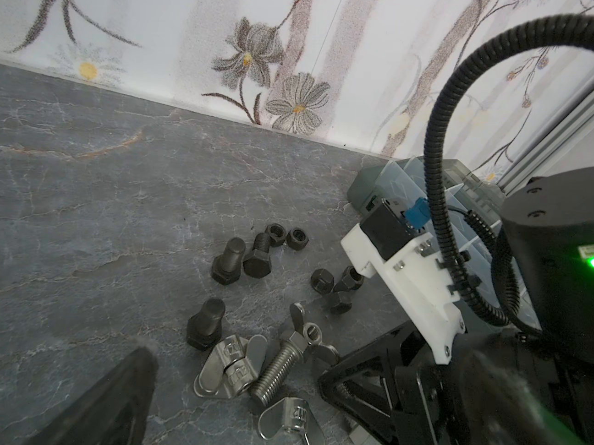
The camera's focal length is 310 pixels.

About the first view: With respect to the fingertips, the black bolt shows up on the left side of the frame.
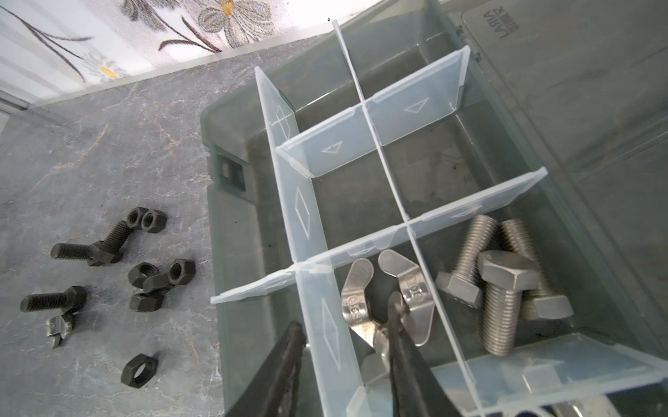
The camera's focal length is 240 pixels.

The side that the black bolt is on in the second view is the left.
